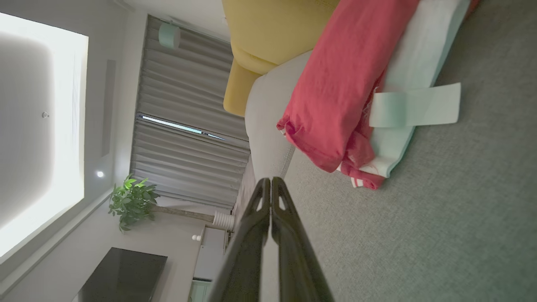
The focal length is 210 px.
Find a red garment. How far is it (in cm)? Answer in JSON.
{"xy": [323, 122], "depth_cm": 18.6}
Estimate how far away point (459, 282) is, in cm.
10.6
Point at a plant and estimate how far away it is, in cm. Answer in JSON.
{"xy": [133, 201], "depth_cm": 308.2}
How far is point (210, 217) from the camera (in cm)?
355.3
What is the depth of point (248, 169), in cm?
363.8
